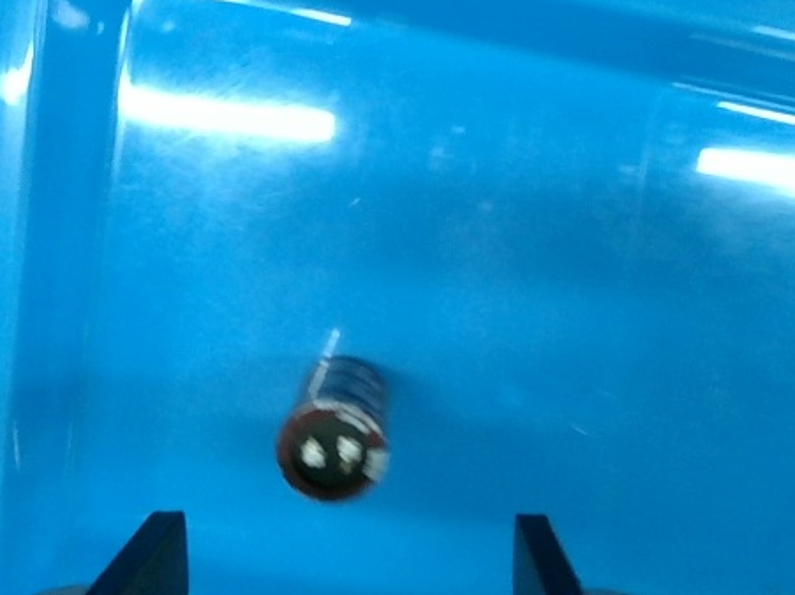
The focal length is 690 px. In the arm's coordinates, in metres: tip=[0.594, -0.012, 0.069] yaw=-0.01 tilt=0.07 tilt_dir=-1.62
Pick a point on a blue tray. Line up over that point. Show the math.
Blue tray: pixel (619, 201)
Where the gripper would land: (355, 510)
Offset right in the picture: about 0.086 m
Offset up in the picture: about 0.084 m
Picture right, in the arm's axes = (cos(yaw), sin(yaw)) = (cos(-0.01), sin(-0.01)) = (1.000, -0.010)
Picture up, in the arm's axes = (-sin(yaw), cos(yaw)) = (0.010, 1.000)
Move = offset right * picture right + offset up * picture up = 0.086 * (1.000, -0.010) + 0.084 * (0.010, 1.000) = (0.087, 0.083) m
New position = tip + move = (0.594, -0.012) + (0.087, 0.083) = (0.681, 0.071) m
Length of the move = sqrt(0.087^2 + 0.083^2) = 0.120 m
Lined up before the move (within 0.02 m)? 0.120 >= 0.02, so no
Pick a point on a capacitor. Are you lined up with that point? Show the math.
Capacitor: pixel (334, 455)
Where the gripper would land: (355, 510)
Offset right in the picture: about -0.005 m
Offset up in the picture: about 0.017 m
Picture right, in the arm's axes = (cos(yaw), sin(yaw)) = (cos(-0.01), sin(-0.01)) = (1.000, -0.010)
Picture up, in the arm's axes = (-sin(yaw), cos(yaw)) = (0.010, 1.000)
Move = offset right * picture right + offset up * picture up = -0.005 * (1.000, -0.010) + 0.017 * (0.010, 1.000) = (-0.005, 0.017) m
New position = tip + move = (0.594, -0.012) + (-0.005, 0.017) = (0.589, 0.005) m
Length of the move = sqrt((-0.005)^2 + 0.017^2) = 0.018 m
Lined up (within 0.02 m)? 0.018 < 0.02, so yes
